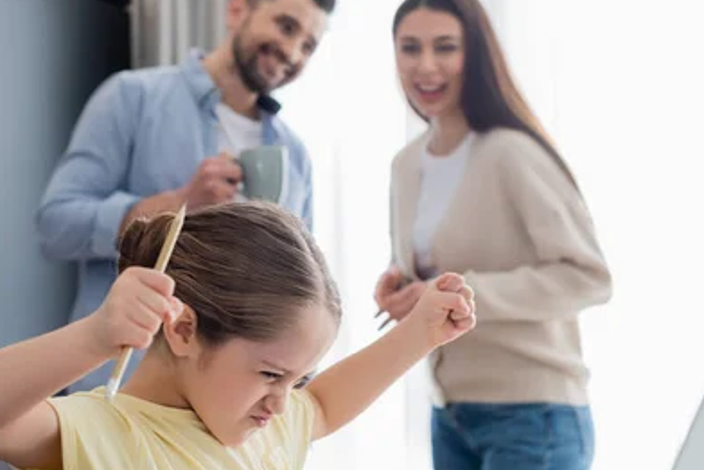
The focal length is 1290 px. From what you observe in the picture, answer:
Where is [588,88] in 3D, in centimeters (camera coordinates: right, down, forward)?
(50, -31, 278)

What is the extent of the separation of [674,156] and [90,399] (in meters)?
1.81

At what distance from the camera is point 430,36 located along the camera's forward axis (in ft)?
7.70

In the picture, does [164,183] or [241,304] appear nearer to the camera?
[241,304]

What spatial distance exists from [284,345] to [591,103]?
1.72 m

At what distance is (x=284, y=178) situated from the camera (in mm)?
2232

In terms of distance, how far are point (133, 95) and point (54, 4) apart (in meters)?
0.48

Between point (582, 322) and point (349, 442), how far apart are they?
59cm

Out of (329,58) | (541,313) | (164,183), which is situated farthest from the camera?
(329,58)

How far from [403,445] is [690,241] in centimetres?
76

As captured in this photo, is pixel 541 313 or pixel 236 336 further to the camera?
pixel 541 313

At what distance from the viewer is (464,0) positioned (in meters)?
2.36

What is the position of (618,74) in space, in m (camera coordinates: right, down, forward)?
(0.56, -0.34, 2.77)

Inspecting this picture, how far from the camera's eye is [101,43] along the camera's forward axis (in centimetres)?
307

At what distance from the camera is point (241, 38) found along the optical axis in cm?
257

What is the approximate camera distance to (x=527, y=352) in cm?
212

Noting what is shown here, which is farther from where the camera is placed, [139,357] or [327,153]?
[327,153]

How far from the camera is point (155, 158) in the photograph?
100 inches

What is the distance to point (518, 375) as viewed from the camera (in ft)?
6.98

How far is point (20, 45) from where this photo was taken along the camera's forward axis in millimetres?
2807

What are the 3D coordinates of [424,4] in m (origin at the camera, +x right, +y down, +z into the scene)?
(0.13, -0.42, 2.38)

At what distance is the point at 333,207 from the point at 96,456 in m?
1.90

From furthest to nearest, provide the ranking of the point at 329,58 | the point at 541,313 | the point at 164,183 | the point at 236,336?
1. the point at 329,58
2. the point at 164,183
3. the point at 541,313
4. the point at 236,336
